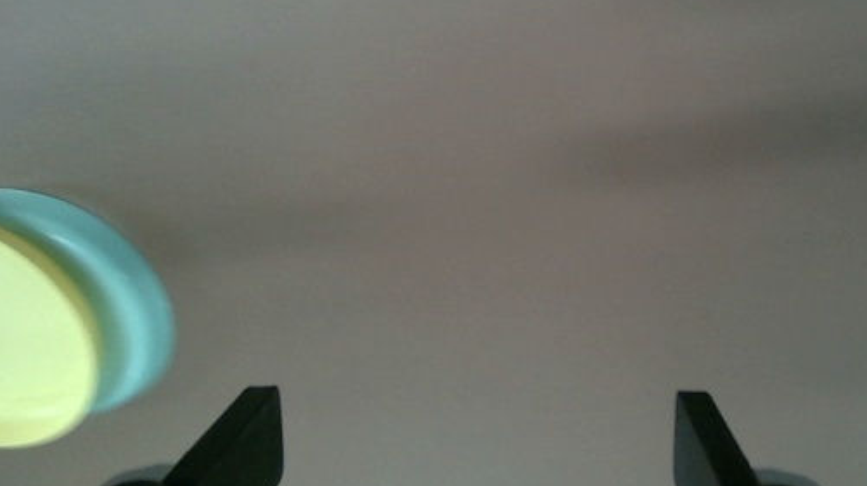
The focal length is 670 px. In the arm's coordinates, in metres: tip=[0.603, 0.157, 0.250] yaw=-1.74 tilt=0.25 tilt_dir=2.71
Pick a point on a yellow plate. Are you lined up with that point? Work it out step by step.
Yellow plate: pixel (35, 346)
Spot straight below the gripper: (535, 116)
Offset right in the image ≈ -0.319 m
Offset up in the image ≈ -0.142 m
Image right, in the arm's axes = (cos(yaw), sin(yaw)) = (cos(-1.74), sin(-1.74)) = (-0.168, -0.986)
Image up, in the arm's axes = (-sin(yaw), cos(yaw)) = (0.986, -0.168)
Move = offset right × image right + offset up × image up = -0.319 × (-0.168, -0.986) + (-0.142) × (0.986, -0.168) = (-0.086, 0.338) m
Target = tip + move = (0.603, 0.157) + (-0.086, 0.338) = (0.517, 0.495) m
Length of the move = √((-0.086)² + 0.338²) = 0.349 m
Lined up (within 0.02 m)? 0.349 ≥ 0.02, so no
